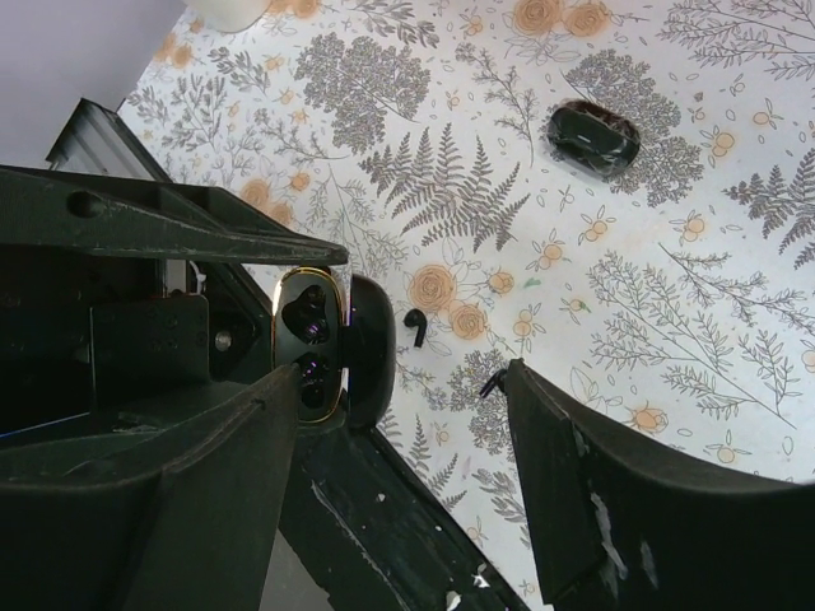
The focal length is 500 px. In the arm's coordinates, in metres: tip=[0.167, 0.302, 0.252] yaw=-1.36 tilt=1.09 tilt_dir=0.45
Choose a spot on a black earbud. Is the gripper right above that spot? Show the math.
Black earbud: at (414, 318)
Going straight down, the gripper lands at: (543, 388)
Error right in the picture: about -0.097 m
Error up in the picture: about 0.055 m
Picture right, in the arm's axes = (cos(yaw), sin(yaw)) = (cos(-1.36), sin(-1.36)) = (0.209, -0.978)
Picture up, in the arm's axes = (-sin(yaw), cos(yaw)) = (0.978, 0.209)
Move = error right * picture right + error up * picture up = -0.097 * (0.209, -0.978) + 0.055 * (0.978, 0.209) = (0.034, 0.106) m
Goal = tip + move = (0.167, 0.302) + (0.034, 0.106) = (0.201, 0.408) m
Distance to move = sqrt(0.034^2 + 0.106^2) = 0.111 m
Lined up (within 0.02 m)? 0.111 >= 0.02, so no
